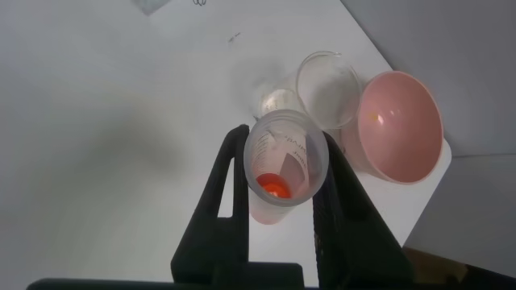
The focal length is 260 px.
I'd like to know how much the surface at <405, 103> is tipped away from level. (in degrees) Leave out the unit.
63
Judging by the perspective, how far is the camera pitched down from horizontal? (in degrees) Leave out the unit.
68
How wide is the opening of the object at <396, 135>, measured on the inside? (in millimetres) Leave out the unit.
143
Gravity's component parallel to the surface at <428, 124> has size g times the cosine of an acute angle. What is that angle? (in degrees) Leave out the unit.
20
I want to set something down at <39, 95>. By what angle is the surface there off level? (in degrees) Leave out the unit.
0
